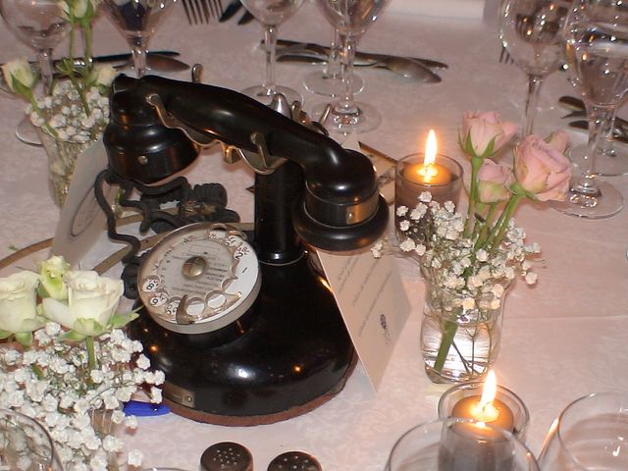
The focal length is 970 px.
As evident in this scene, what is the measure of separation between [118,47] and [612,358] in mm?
945

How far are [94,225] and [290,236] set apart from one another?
0.28 m

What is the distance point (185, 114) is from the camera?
2.69ft

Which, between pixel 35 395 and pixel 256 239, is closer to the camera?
pixel 35 395

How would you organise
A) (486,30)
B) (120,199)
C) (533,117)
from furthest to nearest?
(486,30), (533,117), (120,199)

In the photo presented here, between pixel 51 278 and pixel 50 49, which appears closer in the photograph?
pixel 51 278

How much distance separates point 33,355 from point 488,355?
449 mm

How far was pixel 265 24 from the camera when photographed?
1367 mm

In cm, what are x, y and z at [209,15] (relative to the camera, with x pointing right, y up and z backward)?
(-18, 38, -166)

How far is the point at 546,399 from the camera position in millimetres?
942

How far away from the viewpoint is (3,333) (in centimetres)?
67

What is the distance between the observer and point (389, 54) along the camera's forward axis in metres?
1.57

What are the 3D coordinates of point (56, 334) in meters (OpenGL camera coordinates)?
(-0.18, -0.07, -0.68)

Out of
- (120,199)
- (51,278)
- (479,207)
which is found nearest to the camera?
(51,278)

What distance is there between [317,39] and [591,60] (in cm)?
57

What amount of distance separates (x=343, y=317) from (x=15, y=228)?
0.48 metres

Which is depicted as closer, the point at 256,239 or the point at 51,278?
the point at 51,278

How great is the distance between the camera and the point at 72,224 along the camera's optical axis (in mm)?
1013

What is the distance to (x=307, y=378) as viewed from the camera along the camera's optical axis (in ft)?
2.93

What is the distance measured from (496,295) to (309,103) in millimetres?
661

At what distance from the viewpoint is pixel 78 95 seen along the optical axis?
1096 mm

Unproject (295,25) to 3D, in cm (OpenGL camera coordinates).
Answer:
(-3, 36, -164)

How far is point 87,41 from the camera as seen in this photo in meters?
1.10
